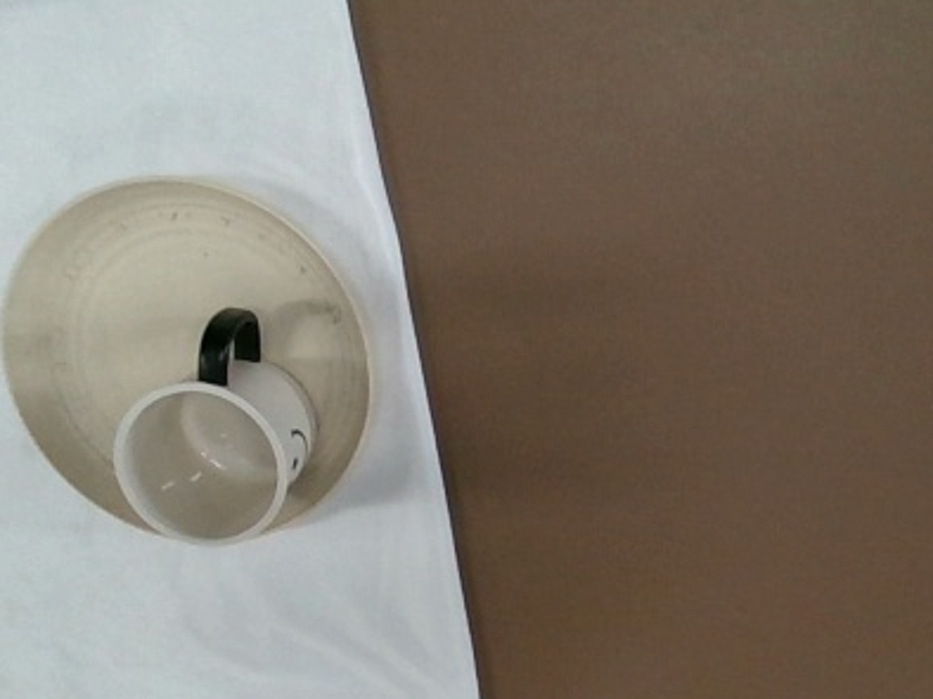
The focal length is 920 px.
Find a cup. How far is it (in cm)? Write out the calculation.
Pixel: (209, 453)
Edge pixels: (148, 525), (286, 372)
Size in pixels = sqrt((286 - 148)**2 + (525 - 372)**2) = 206 px
Actual size ~ 12.3 cm
Distance from the camera = focal length * actual size / size in pixels = 920 * 12.3 / 206 = 54.9 cm
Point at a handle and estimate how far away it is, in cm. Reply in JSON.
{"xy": [230, 337], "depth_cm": 51.4}
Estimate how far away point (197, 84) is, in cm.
52.8
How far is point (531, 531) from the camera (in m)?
0.611
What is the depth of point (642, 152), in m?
0.531
